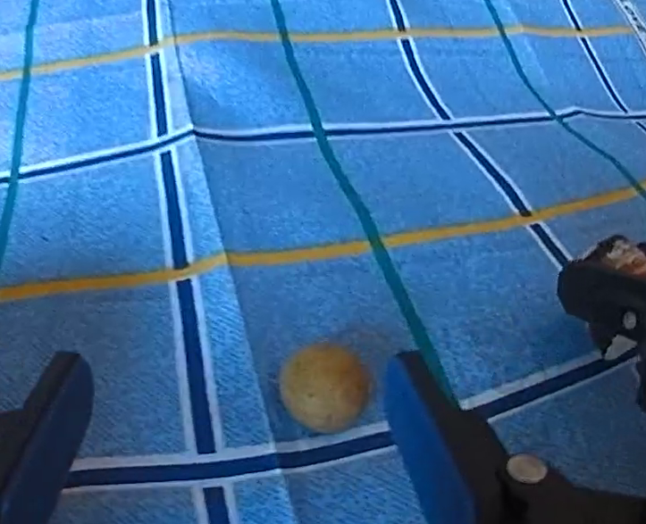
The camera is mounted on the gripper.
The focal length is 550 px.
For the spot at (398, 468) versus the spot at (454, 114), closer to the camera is the spot at (398, 468).
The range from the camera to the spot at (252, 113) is 26.6 centimetres.
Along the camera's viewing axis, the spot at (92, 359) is 16.8 centimetres out.
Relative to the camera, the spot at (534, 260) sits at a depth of 22.0 centimetres.
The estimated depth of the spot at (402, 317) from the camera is 19.5 centimetres.
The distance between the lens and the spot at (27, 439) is 7.7 centimetres.
